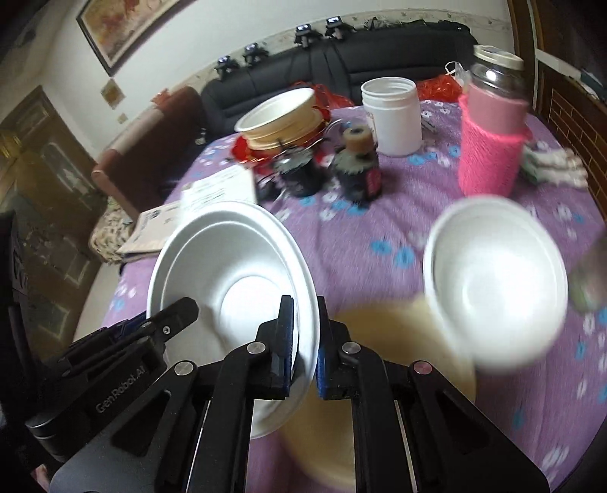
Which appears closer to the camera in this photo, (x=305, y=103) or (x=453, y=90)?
(x=305, y=103)

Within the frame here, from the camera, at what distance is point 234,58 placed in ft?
3.774

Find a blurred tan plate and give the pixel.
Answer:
(379,334)

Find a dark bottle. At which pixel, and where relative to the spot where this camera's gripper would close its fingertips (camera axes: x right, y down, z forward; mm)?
(359,167), offset (69, -131, 128)

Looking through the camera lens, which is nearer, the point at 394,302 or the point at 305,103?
the point at 394,302

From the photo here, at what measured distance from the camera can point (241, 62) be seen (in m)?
1.169

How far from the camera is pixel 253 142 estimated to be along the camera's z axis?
37.8cm

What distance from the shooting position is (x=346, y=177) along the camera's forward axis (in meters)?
0.269

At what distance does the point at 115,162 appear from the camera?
3.026 feet

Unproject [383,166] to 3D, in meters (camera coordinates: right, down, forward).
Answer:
(0.125, -0.121, 0.317)

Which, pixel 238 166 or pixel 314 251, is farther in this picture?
pixel 238 166

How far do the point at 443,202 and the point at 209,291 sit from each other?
274 millimetres

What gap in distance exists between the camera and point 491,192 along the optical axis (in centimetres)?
19.7

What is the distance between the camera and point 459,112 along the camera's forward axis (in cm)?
33.2

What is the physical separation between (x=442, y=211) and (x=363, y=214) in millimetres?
101

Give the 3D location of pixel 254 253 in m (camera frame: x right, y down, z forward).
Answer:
(-0.028, 0.003, 0.143)

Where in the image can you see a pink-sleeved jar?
[489,152]

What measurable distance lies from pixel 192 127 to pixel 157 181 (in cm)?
50.6

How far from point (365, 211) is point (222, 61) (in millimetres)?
1590

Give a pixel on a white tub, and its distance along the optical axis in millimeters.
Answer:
(393, 114), 261 millimeters

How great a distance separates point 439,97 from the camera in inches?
25.81
